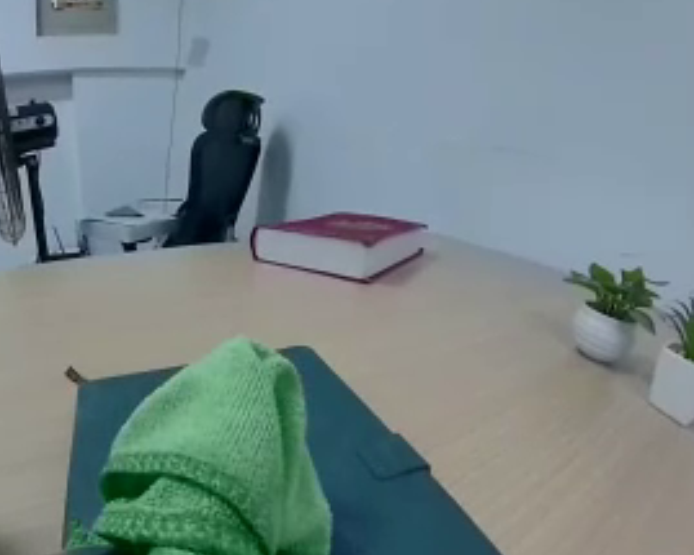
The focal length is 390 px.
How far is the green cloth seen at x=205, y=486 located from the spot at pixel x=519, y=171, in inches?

Around 38.4 in

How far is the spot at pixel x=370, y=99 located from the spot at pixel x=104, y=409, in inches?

Around 49.6 in

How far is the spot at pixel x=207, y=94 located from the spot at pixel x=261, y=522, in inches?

Around 91.4 in

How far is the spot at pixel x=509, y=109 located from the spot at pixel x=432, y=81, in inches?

Around 9.6 in

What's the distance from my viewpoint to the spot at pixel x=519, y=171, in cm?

Around 91.4 cm

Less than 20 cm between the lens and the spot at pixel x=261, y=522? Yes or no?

Yes

